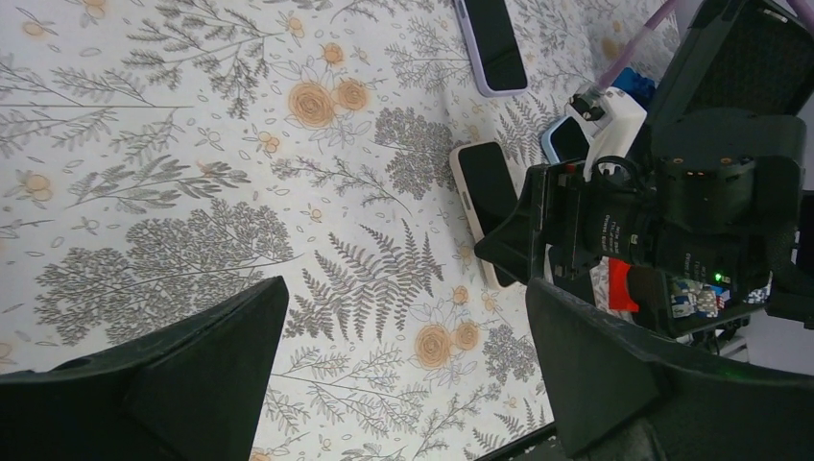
Along the tool's pointing axis, how far past the tip is the phone at pixel (484, 21)? Measure in millimetres. Tell me briefly.
Estimated 395 mm.
Along the tool's pointing axis, how far past the tip is the beige case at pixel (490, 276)? Measure in millimetres. Tell me briefly.
Estimated 157 mm.
Is the beige case to your left, gripper-wise?
No
Determine if the phone at pixel (484, 21) is positioned left of the end effector.
No
